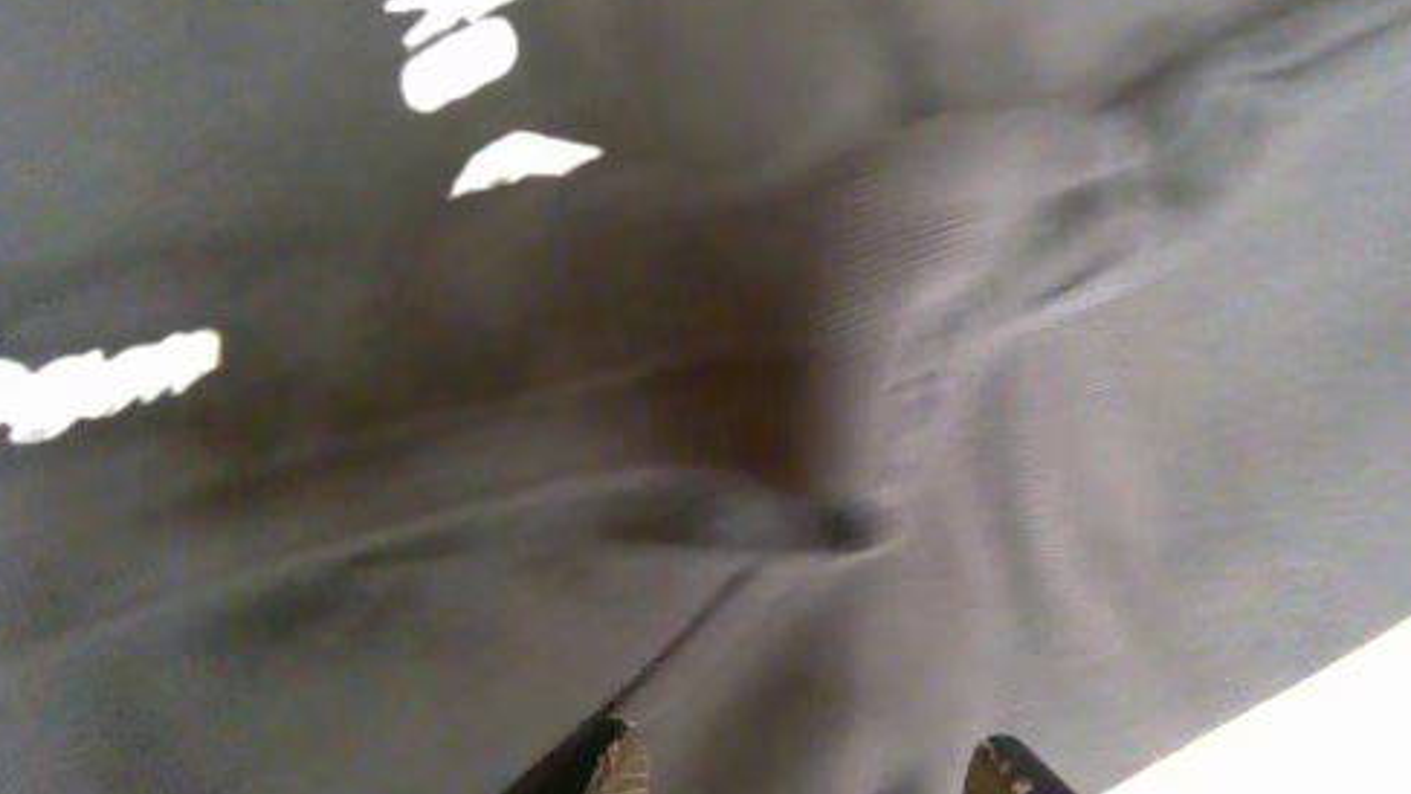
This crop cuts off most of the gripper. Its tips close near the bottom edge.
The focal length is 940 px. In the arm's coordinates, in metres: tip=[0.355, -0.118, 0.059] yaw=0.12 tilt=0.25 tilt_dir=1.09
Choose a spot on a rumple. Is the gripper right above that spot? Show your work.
Rumple: at (867, 465)
Going straight down, the gripper lands at: (751, 537)
Offset right in the image: about 0.020 m
Offset up in the image: about 0.013 m
Image right, in the arm's axes = (cos(yaw), sin(yaw)) = (cos(0.12), sin(0.12)) = (0.993, 0.120)
Image up, in the arm's axes = (-sin(yaw), cos(yaw)) = (-0.120, 0.993)
Move = offset right * image right + offset up * image up = 0.020 * (0.993, 0.120) + 0.013 * (-0.120, 0.993) = (0.018, 0.015) m
New position = tip + move = (0.355, -0.118) + (0.018, 0.015) = (0.373, -0.103) m
Length of the move = sqrt(0.018^2 + 0.015^2) = 0.023 m
Lined up (within 0.02 m)? 0.023 >= 0.02, so no
